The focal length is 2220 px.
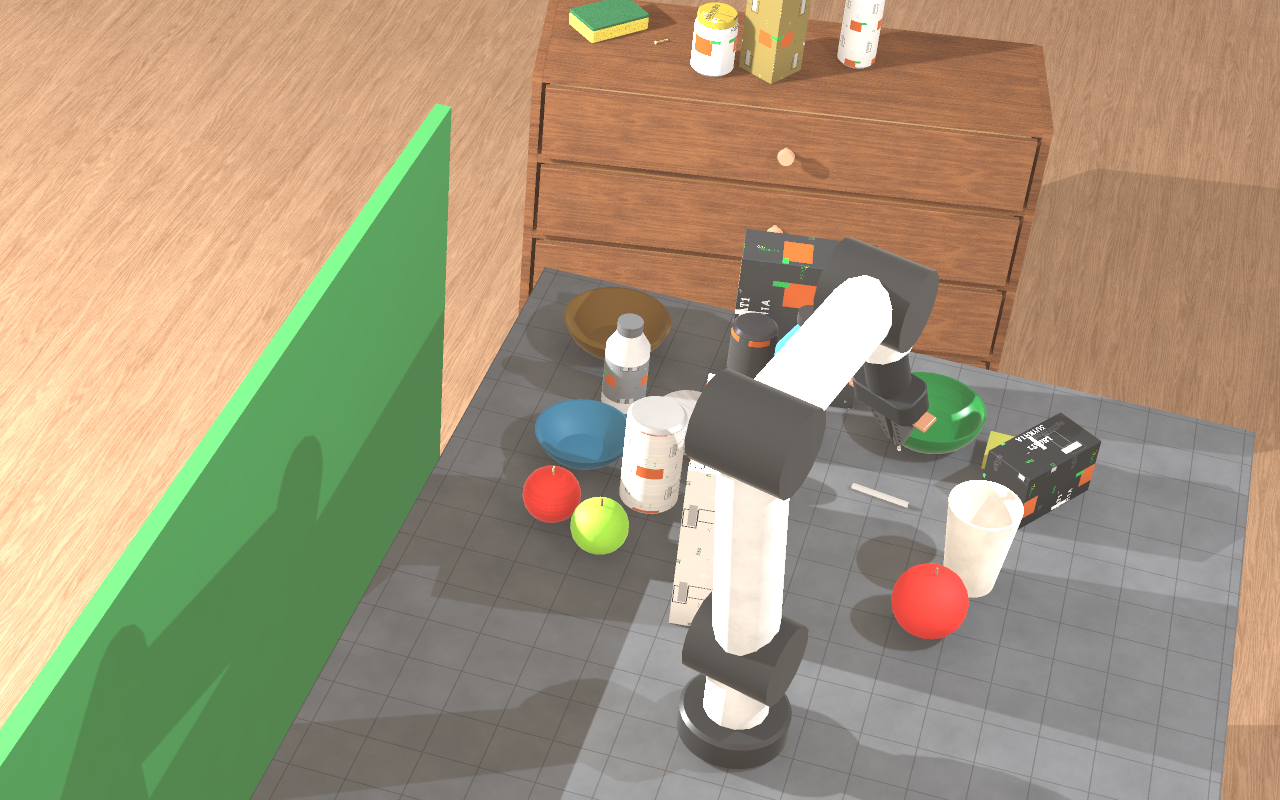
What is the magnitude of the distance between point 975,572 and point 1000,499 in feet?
0.276

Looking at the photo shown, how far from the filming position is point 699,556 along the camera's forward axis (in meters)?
2.267

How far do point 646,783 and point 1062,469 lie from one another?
0.641 m

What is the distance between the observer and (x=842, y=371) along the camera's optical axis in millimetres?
2003

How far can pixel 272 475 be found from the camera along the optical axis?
2.377m

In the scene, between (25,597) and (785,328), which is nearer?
(785,328)

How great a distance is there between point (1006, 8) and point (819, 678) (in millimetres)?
3416

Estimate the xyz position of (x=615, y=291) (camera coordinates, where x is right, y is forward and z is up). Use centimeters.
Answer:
(-3.0, 271.9, 13.3)

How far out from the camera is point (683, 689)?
2.215m

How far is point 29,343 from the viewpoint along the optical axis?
4.079 metres

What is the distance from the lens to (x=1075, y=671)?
2.326 m

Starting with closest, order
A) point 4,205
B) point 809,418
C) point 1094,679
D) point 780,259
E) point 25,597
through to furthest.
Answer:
1. point 809,418
2. point 1094,679
3. point 780,259
4. point 25,597
5. point 4,205

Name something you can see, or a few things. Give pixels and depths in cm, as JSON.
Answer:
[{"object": "box", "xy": [1045, 465], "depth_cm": 246.7}]

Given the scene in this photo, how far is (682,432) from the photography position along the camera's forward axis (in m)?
2.403

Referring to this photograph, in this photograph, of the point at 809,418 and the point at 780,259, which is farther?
the point at 780,259

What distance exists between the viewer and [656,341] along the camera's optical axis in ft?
8.789

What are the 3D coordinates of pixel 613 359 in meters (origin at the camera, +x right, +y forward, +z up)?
(-0.031, 2.552, 0.047)

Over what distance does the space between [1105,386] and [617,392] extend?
1906 mm
